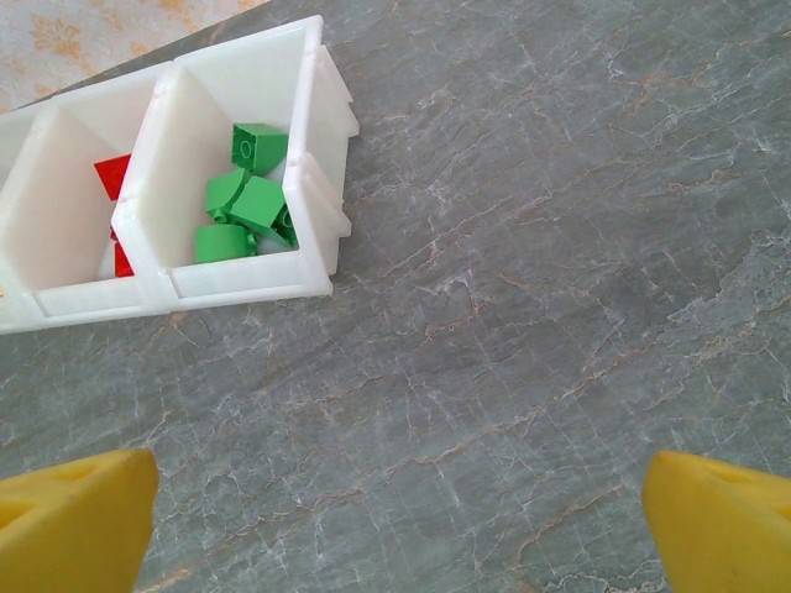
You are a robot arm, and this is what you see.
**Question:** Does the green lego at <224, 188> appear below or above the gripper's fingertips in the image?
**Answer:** above

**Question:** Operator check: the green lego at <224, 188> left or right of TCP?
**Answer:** left

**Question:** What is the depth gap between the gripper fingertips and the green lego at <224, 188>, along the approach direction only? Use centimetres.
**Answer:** 27.0 centimetres

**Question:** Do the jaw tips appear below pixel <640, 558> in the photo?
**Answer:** no

